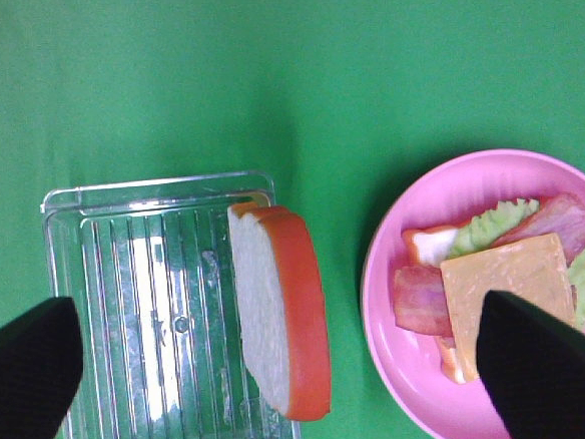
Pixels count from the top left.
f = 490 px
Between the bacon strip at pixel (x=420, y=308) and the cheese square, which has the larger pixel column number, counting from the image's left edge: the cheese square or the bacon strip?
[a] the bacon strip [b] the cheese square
b
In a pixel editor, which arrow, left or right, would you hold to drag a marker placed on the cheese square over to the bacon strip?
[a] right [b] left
b
